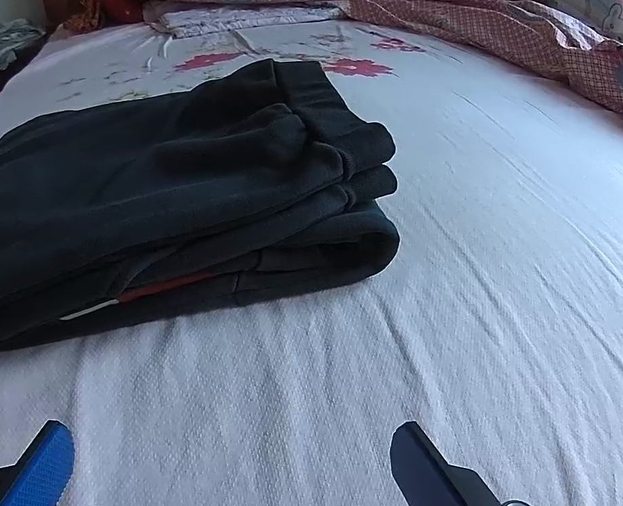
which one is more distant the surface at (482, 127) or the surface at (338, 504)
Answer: The surface at (482, 127)
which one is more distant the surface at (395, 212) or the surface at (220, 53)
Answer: The surface at (220, 53)
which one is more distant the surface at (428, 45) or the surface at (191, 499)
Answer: The surface at (428, 45)
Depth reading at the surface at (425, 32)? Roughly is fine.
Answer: Approx. 86 cm
